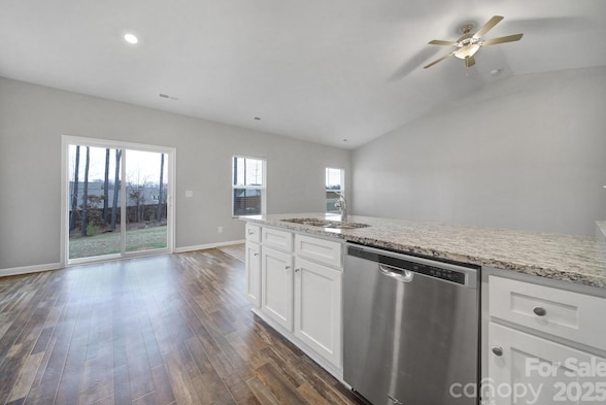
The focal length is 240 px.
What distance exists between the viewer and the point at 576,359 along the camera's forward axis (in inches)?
27.7

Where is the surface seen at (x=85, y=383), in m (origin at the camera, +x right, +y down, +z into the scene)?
(-1.28, 1.06, 1.41)

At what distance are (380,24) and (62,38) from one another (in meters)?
3.57

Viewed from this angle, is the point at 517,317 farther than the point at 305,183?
No

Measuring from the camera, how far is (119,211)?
13.2 ft

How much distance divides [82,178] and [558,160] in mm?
7850

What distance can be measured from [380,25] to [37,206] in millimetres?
5194

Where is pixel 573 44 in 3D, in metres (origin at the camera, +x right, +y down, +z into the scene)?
(3.76, -2.20, 3.29)

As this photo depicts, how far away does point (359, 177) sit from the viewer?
24.5 feet

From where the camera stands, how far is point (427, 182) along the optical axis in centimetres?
575

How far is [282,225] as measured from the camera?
5.82 feet

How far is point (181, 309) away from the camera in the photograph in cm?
231

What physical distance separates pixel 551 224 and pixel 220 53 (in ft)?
19.5

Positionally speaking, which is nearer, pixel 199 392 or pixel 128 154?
pixel 199 392

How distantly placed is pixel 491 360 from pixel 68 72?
16.3ft

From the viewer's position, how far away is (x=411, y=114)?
18.3 feet

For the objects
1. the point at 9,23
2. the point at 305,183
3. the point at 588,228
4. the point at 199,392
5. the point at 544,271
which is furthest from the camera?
the point at 305,183

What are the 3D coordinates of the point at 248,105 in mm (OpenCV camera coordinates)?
(-995, -1786, 4328)

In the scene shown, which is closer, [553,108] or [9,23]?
[9,23]

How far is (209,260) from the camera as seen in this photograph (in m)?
4.03

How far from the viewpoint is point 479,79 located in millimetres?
4359

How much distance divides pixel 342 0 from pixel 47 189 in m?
4.63

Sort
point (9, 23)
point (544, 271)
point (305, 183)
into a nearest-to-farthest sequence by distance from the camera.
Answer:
point (544, 271), point (9, 23), point (305, 183)
